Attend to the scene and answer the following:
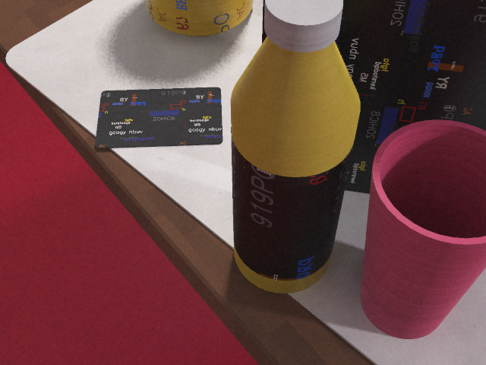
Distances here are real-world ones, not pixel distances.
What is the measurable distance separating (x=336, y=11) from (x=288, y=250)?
0.448ft

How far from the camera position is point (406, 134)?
1.007 ft

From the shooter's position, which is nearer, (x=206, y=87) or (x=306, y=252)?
(x=306, y=252)

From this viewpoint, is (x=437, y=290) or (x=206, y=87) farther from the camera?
(x=206, y=87)

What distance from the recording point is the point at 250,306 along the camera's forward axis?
14.90 inches

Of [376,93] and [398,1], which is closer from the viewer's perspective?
[398,1]

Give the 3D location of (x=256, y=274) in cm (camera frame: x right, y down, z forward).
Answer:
(0.7, 5.2, 37.4)

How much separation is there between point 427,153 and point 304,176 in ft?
0.222

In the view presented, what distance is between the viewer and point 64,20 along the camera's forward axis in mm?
528

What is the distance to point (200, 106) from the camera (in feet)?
1.540

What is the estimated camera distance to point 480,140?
1.005ft

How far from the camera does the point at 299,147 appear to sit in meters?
0.280

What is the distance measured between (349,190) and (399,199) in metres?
0.082

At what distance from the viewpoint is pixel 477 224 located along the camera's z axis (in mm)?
330

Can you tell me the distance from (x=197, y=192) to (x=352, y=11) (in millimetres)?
161

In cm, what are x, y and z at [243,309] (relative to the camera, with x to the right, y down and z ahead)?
(0.0, 7.2, 37.7)

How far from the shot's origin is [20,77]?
0.509 m
